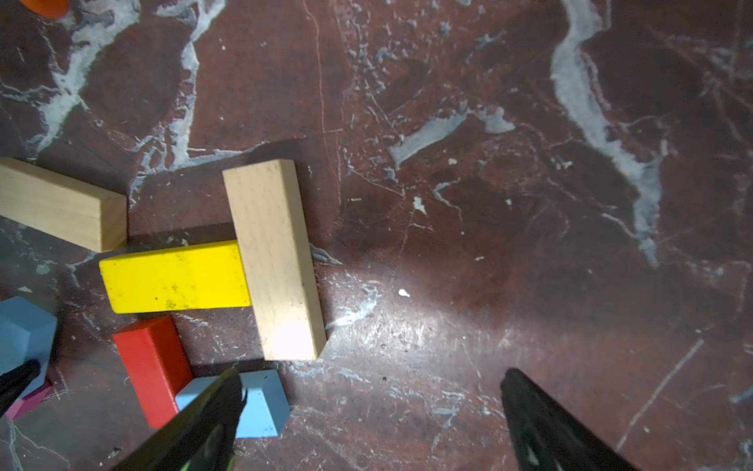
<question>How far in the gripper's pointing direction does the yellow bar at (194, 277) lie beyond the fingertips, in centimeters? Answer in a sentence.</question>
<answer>The approach depth from the fingertips to the yellow bar at (194, 277) is about 4.7 centimeters.</answer>
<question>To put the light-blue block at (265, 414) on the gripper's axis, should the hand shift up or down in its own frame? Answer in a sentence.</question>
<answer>To aim directly at the light-blue block at (265, 414), the end effector must shift, in its own frame, down.</answer>
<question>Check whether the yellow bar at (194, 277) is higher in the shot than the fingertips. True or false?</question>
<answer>True.</answer>
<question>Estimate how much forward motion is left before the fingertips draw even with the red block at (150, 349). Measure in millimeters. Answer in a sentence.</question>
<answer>Looking down the gripper's axis, the fingertips are behind the red block at (150, 349) by 43 millimeters.</answer>
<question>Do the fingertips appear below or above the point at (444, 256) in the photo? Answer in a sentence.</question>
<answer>The fingertips appear below the point at (444, 256) in the photo.</answer>
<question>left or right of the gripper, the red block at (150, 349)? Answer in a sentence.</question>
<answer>In the photo, the red block at (150, 349) is found to the left of the gripper.</answer>
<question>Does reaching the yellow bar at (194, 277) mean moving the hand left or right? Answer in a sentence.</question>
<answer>With respect to the fingers, the yellow bar at (194, 277) is located on the left.</answer>
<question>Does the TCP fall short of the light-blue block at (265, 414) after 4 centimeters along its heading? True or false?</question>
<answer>False</answer>
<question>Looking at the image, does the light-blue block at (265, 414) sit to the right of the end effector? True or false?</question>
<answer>False</answer>
